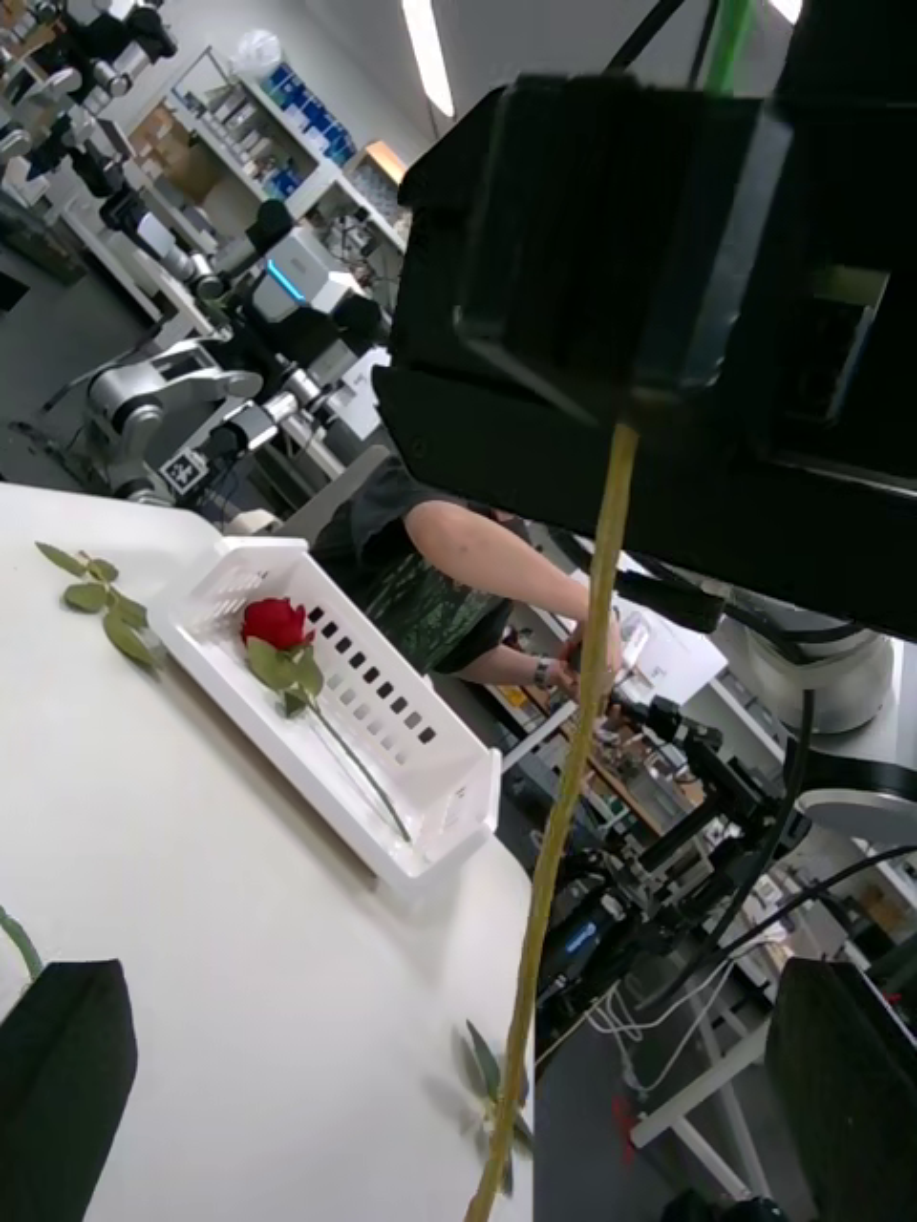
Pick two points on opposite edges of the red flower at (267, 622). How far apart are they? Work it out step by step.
Actual size ≈ 6.6 cm
Opposite edges: (243, 618), (303, 628)
Size in pixels = sqrt((303 - 243)^2 + (628 - 618)^2) = 61 px
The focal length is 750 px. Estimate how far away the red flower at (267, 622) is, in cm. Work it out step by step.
Depth = focal length * actual size / size in pixels = 750 * 6.6 / 61 = 81.1 cm
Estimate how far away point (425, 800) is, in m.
0.89
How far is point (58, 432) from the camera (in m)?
2.94
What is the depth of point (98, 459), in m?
2.11
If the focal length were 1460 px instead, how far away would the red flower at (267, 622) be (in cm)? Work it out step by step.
Depth = focal length * actual size / size in pixels = 1460 * 6.6 / 61 = 158.0 cm
